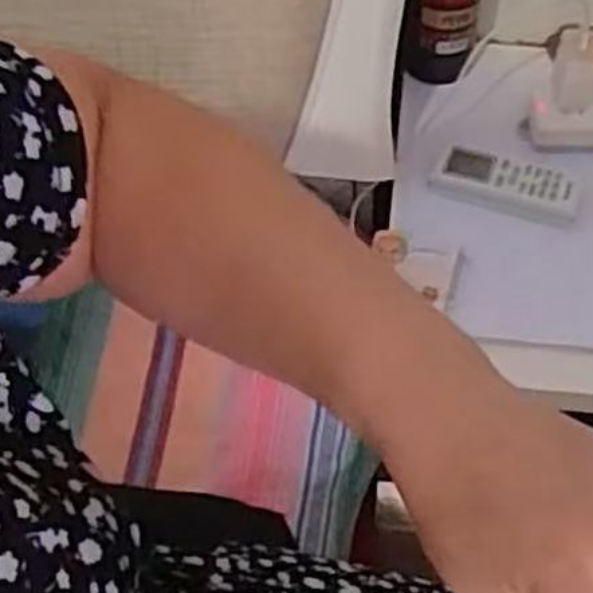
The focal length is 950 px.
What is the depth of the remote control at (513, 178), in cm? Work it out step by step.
Edges: (435, 168), (578, 199)
Real size across the line of sight ≈ 11.9 cm
Apparent size = √((578 - 435)² + (199 - 168)²) = 146 px
Distance = focal length × real size / apparent size = 950 × 11.9 / 146 = 77.4 cm
